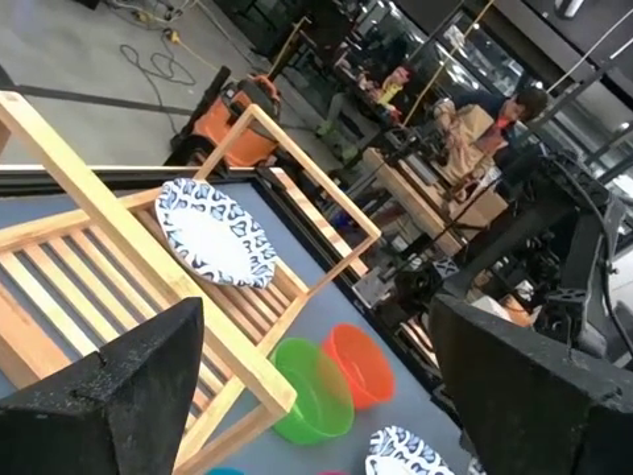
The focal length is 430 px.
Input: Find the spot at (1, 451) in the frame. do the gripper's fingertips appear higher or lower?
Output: higher
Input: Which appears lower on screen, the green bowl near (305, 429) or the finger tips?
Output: the green bowl near (305, 429)
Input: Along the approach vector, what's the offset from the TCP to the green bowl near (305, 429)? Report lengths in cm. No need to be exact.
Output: approximately 26 centimetres
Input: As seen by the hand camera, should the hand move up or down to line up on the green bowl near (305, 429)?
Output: down
